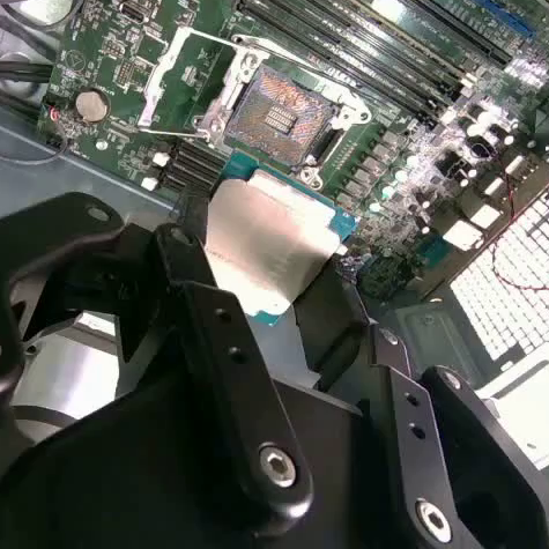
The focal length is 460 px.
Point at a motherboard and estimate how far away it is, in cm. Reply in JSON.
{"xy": [381, 103], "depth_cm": 29.4}
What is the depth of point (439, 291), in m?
0.337
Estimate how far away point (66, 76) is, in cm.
29.1
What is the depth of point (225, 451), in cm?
6.3
